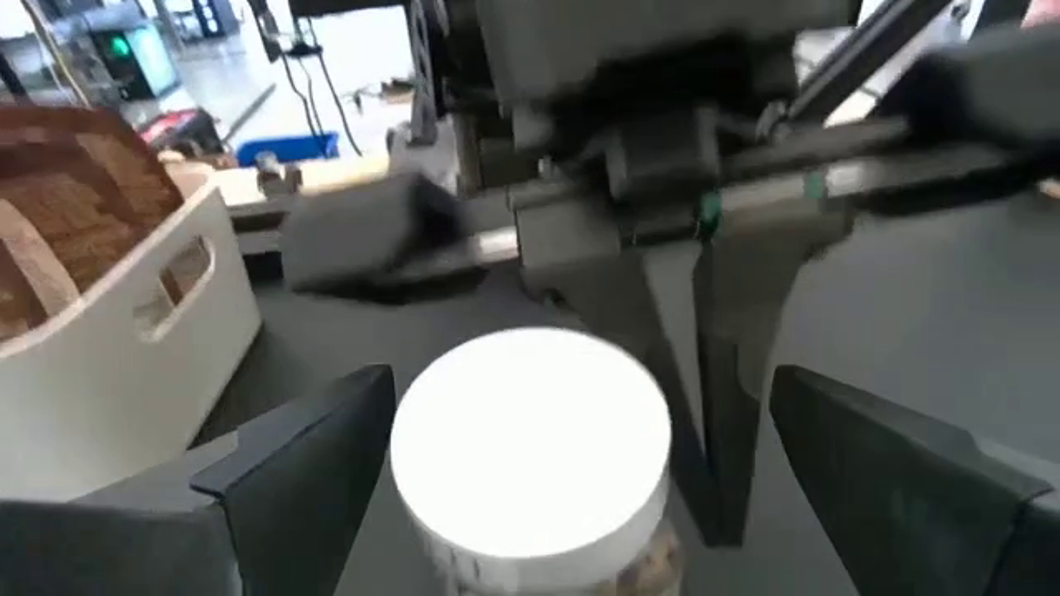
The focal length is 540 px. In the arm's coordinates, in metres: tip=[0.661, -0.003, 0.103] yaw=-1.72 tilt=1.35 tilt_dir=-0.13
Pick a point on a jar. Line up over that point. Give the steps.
Jar: pixel (530, 434)
Spot straight below the gripper: (583, 397)
Gap right in the image ≈ -0.009 m
Gap up in the image ≈ -0.021 m
Image right, in the arm's axes = (cos(yaw), sin(yaw)) = (cos(-1.72), sin(-1.72)) = (-0.149, -0.989)
Image up, in the arm's axes = (-sin(yaw), cos(yaw)) = (0.989, -0.149)
Move = gap right * image right + gap up * image up = -0.009 * (-0.149, -0.989) + (-0.021) * (0.989, -0.149) = (-0.019, 0.012) m
Target = tip + move = (0.661, -0.003) + (-0.019, 0.012) = (0.642, 0.009) m
Length of the move = sqrt((-0.019)^2 + 0.012^2) = 0.022 m
Lined up before moving (within 0.02 m)? 0.022 >= 0.02, so no
